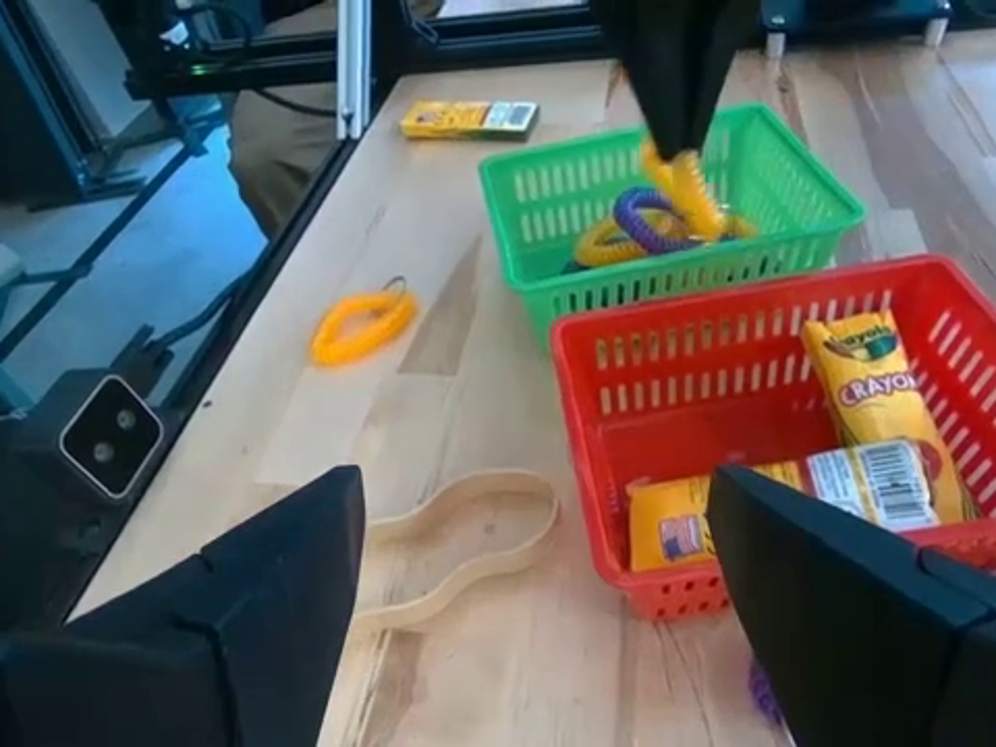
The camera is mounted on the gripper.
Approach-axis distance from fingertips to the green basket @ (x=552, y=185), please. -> The approach-axis offset between the TCP and the green basket @ (x=552, y=185) is 27.9cm.
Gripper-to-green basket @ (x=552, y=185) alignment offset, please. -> Aiming the tool tip at the green basket @ (x=552, y=185) without moving forward requires 2.5cm right and 2.3cm up.
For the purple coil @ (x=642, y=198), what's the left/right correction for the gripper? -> The left/right displacement of the purple coil @ (x=642, y=198) relative to the tool tip is 6.5cm right.
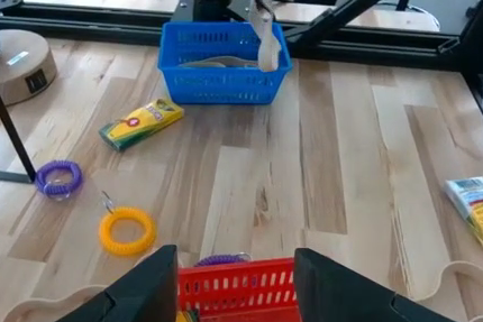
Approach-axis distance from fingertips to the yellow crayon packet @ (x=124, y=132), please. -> The approach-axis offset between the TCP and the yellow crayon packet @ (x=124, y=132) is 31.0cm.
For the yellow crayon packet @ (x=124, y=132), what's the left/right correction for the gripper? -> The left/right displacement of the yellow crayon packet @ (x=124, y=132) relative to the tool tip is 9.8cm left.
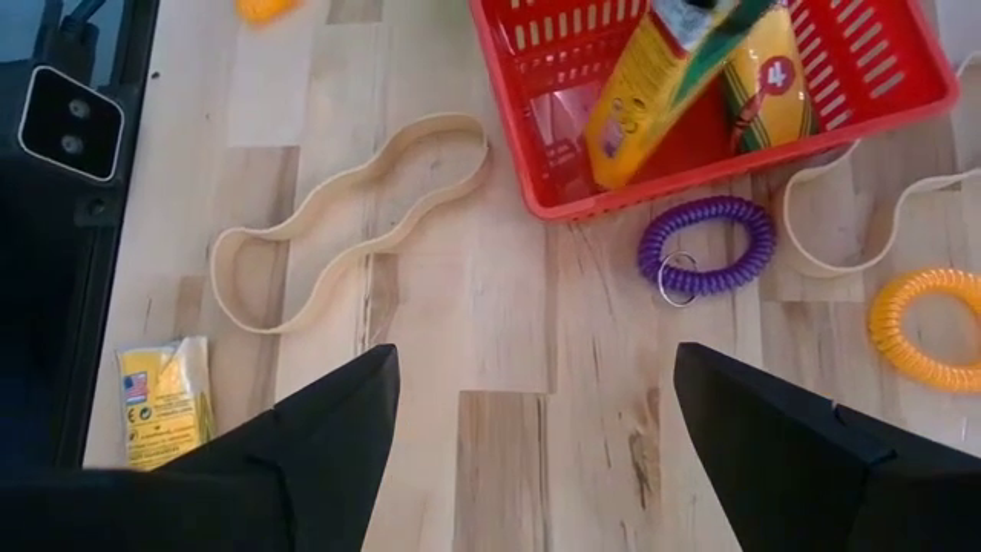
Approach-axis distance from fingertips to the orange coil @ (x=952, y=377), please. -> The approach-axis offset between the TCP and the orange coil @ (x=952, y=377) is 7.4cm.
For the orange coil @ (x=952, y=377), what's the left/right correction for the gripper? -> The left/right displacement of the orange coil @ (x=952, y=377) relative to the tool tip is 16.9cm right.
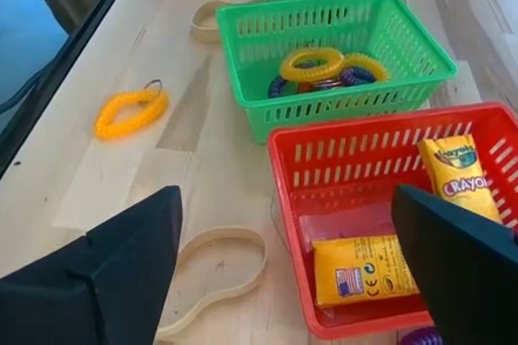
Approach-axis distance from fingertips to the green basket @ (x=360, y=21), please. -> The approach-axis offset between the TCP and the green basket @ (x=360, y=21) is 25.3cm.
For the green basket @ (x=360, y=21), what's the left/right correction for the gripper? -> The left/right displacement of the green basket @ (x=360, y=21) relative to the tool tip is 7.8cm right.
